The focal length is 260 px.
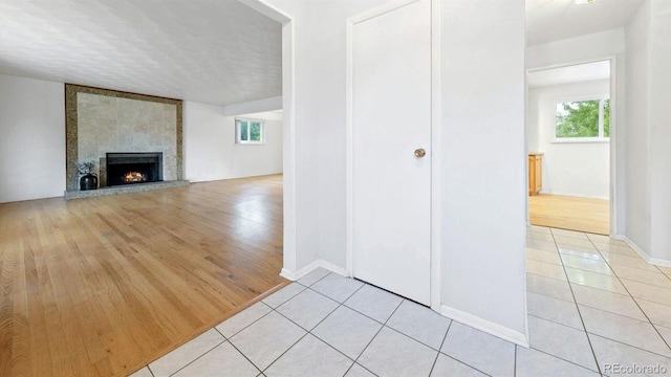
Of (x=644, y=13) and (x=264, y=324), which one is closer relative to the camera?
(x=264, y=324)

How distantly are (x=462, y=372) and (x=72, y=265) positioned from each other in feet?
9.81

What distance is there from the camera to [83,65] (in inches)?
169

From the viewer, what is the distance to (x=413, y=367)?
3.87 feet

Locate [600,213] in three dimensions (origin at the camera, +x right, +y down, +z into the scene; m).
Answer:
(4.05, 0.38, 3.99)

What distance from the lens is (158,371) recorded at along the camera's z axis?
1160 mm

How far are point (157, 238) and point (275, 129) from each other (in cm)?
773

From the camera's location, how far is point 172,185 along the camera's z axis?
693cm

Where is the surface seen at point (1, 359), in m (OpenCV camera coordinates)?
(-1.55, 0.79, 1.21)

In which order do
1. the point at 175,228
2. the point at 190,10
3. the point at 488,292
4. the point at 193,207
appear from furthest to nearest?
1. the point at 193,207
2. the point at 175,228
3. the point at 190,10
4. the point at 488,292

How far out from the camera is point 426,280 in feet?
5.35

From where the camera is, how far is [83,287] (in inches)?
73.0

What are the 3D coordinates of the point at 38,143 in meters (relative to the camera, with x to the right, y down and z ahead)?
(-5.91, -0.89, 5.18)

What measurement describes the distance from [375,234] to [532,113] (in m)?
6.01

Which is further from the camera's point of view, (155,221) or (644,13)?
(155,221)

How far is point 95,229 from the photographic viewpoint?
3219 millimetres

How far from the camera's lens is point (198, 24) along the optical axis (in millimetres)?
2992

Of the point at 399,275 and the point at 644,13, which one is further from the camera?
the point at 644,13

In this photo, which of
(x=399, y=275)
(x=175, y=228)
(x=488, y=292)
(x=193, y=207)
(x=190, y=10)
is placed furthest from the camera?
(x=193, y=207)

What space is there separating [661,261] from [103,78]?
8271 millimetres

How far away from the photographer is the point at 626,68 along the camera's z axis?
2816 millimetres

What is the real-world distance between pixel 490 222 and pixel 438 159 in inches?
17.1

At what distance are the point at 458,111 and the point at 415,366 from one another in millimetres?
1299
